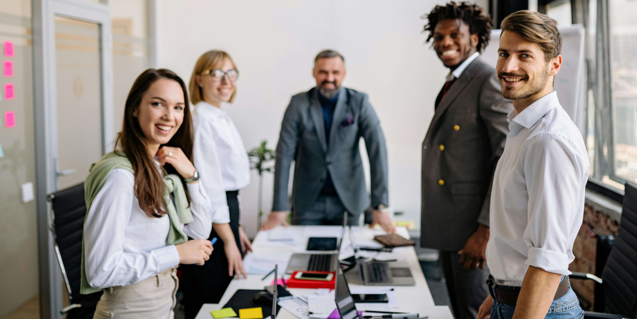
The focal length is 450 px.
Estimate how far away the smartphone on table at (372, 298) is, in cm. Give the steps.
Endpoints: (352, 298), (387, 298)
Actual span ≈ 13.7 cm
Span in pixels = 387 - 352 = 35 px
Depth = focal length · actual span / span in pixels = 450 · 13.7 / 35 = 176.1 cm
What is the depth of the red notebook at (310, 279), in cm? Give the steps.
Endpoints: (288, 279), (335, 280)
Actual span ≈ 19.7 cm
Span in pixels = √((335 - 288)² + (280 - 279)²) = 47 px
Depth = focal length · actual span / span in pixels = 450 · 19.7 / 47 = 188.6 cm
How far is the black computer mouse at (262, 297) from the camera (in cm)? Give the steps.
Endpoints: (252, 298), (272, 298)
Actual span ≈ 7.9 cm
Span in pixels = 272 - 252 = 20 px
Depth = focal length · actual span / span in pixels = 450 · 7.9 / 20 = 177.8 cm
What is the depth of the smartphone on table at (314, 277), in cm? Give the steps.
Endpoints: (294, 276), (333, 277)
Actual span ≈ 16.8 cm
Span in pixels = √((333 - 294)² + (277 - 276)²) = 39 px
Depth = focal length · actual span / span in pixels = 450 · 16.8 / 39 = 193.8 cm
